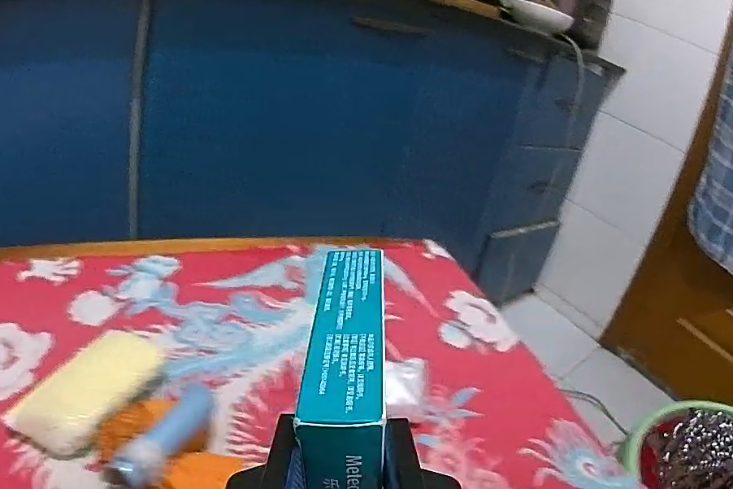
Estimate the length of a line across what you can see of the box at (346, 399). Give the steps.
Actual size ≈ 1.7 cm
Edge pixels: (298, 399), (383, 399)
Size in pixels = 383 − 298 = 85 px
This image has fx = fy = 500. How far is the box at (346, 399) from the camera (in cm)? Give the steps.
Distance from the camera = focal length × actual size ÷ size in pixels = 500 × 1.7 ÷ 85 = 10.0 cm
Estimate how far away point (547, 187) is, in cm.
127.2
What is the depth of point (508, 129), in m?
1.009
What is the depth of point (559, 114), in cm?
110.4
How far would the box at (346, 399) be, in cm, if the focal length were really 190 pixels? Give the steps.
Distance from the camera = focal length × actual size ÷ size in pixels = 190 × 1.7 ÷ 85 = 3.8 cm
